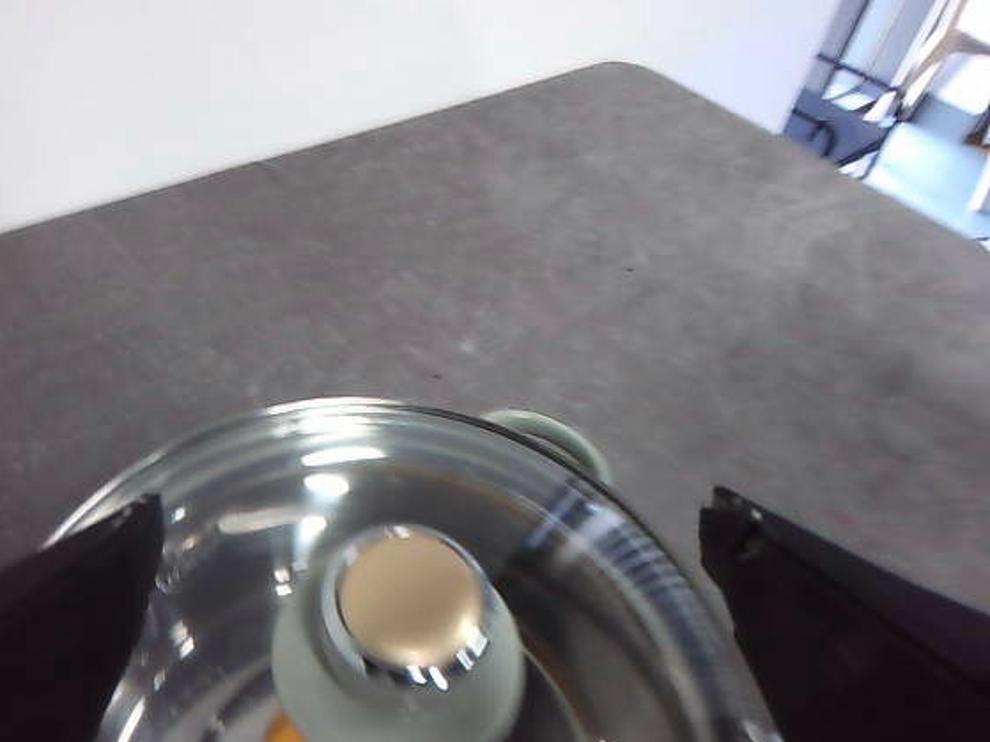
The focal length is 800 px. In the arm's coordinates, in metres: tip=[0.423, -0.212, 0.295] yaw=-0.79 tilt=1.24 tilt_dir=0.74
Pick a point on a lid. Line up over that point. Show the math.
Lid: at (378, 503)
Going straight down, the gripper lands: below the image
Error right in the image ~ -0.006 m
Error up in the image ~ 0.140 m
Image right, in the arm's axes = (cos(yaw), sin(yaw)) = (cos(-0.79), sin(-0.79)) = (0.704, -0.710)
Image up, in the arm's axes = (-sin(yaw), cos(yaw)) = (0.710, 0.704)
Move = error right * image right + error up * image up = -0.006 * (0.704, -0.710) + 0.140 * (0.710, 0.704) = (0.095, 0.103) m
Goal = tip + move = (0.423, -0.212) + (0.095, 0.103) = (0.518, -0.109) m
Length of the move = sqrt(0.095**2 + 0.103**2) = 0.140 m
Already lined up (within 0.02 m)? 0.140 >= 0.02, so no
